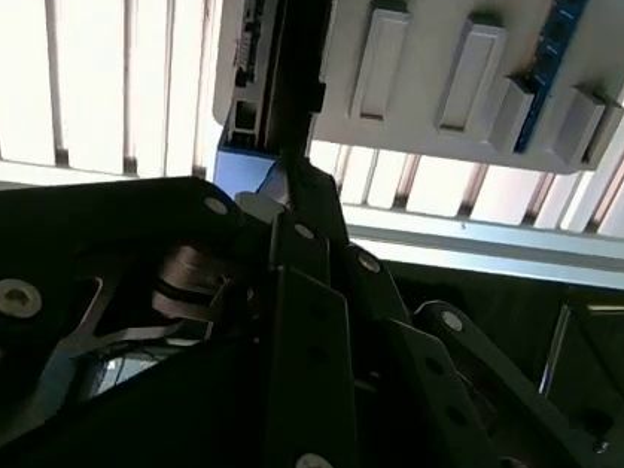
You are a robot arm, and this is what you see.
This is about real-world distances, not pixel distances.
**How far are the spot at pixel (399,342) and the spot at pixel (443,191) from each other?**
261 millimetres

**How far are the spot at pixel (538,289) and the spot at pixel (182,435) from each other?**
1471 millimetres

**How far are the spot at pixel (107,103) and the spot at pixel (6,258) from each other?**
257 millimetres

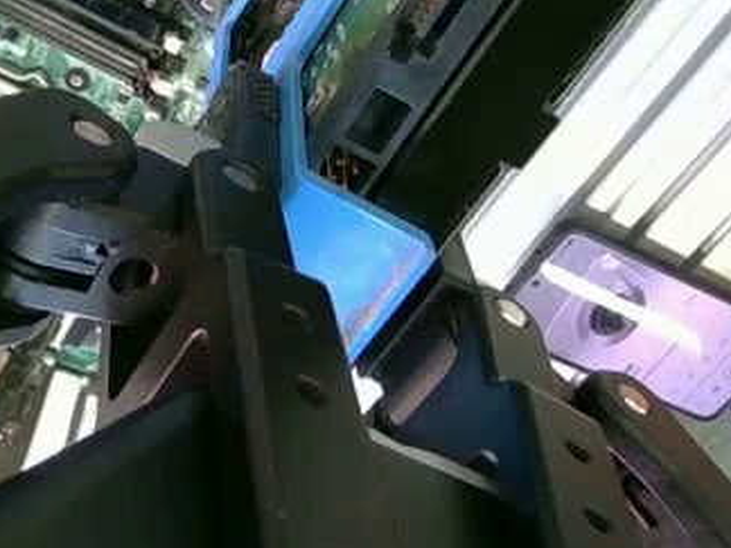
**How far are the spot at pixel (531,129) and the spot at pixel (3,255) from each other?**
80 millimetres

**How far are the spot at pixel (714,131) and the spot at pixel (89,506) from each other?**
453 millimetres

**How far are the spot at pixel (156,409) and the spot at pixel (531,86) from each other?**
80 millimetres

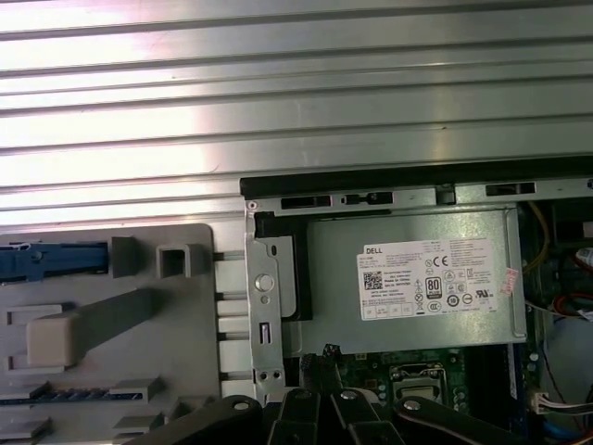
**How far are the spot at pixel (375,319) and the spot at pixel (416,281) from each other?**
31 millimetres

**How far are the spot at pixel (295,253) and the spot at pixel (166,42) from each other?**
297 millimetres

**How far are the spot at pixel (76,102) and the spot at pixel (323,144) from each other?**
256 millimetres

